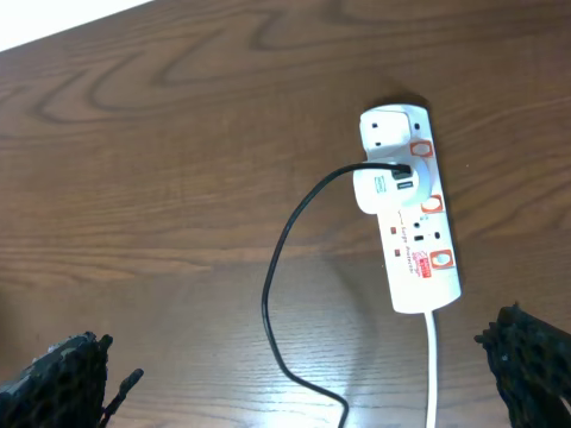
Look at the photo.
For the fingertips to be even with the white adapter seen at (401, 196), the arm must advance 10.0 in.
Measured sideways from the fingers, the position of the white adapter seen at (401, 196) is 4.2 in right.
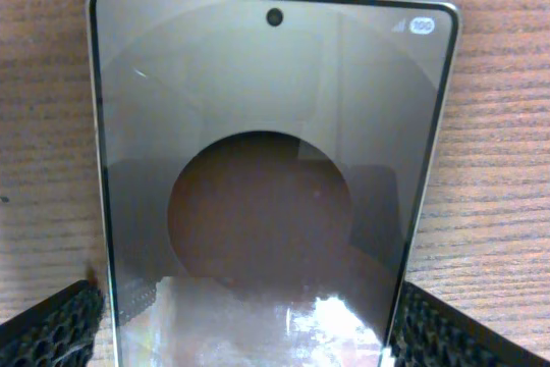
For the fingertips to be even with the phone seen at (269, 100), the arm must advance 0.4 in.
